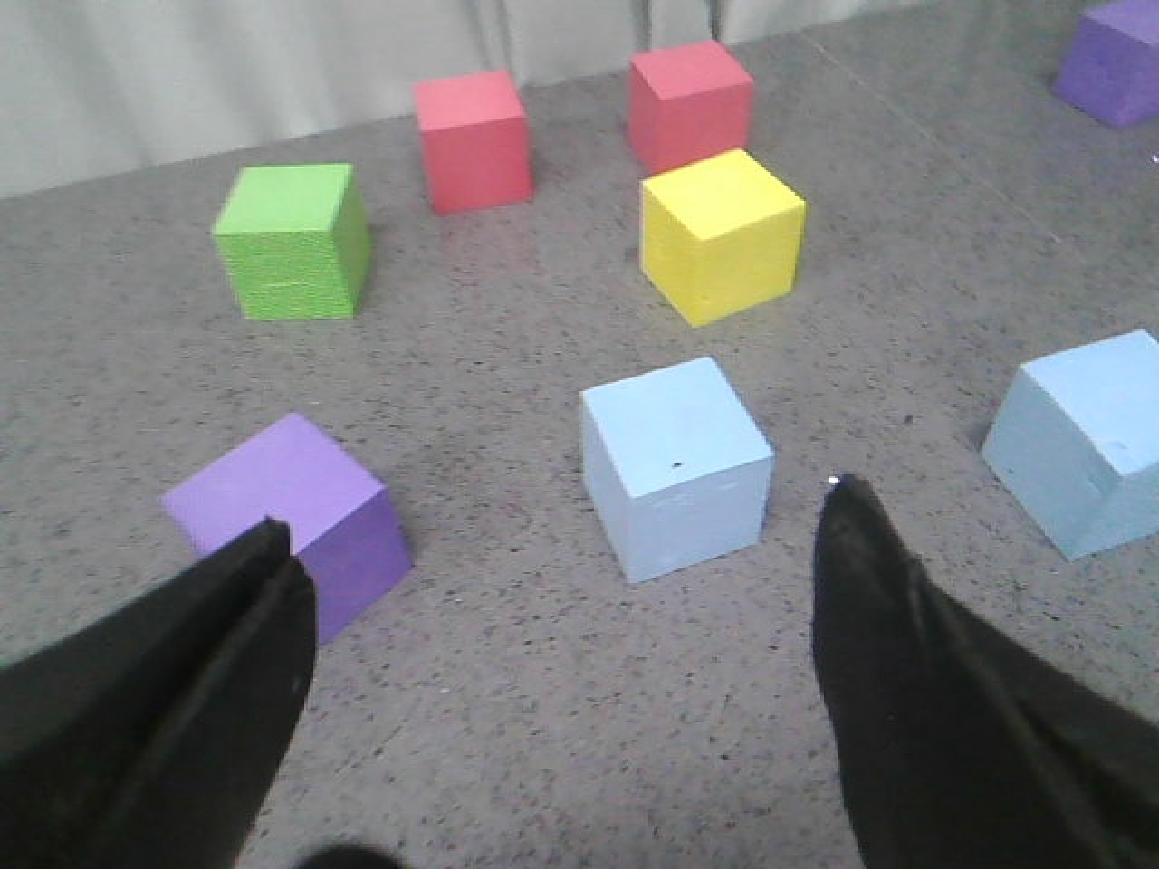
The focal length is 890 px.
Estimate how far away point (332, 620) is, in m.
0.350
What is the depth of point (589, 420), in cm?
35.9
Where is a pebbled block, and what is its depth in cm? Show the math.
Pixel: (1087, 439)
Opposite edges: (1070, 350), (1070, 558)
Span in the image = 558 - 350 = 208 px
True span ≈ 8.4 cm
Distance = focal length × true span / span in the image = 890 × 8.4 / 208 = 35.9 cm
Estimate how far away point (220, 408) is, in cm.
44.8
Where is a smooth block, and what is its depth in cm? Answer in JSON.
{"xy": [676, 466], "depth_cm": 33.3}
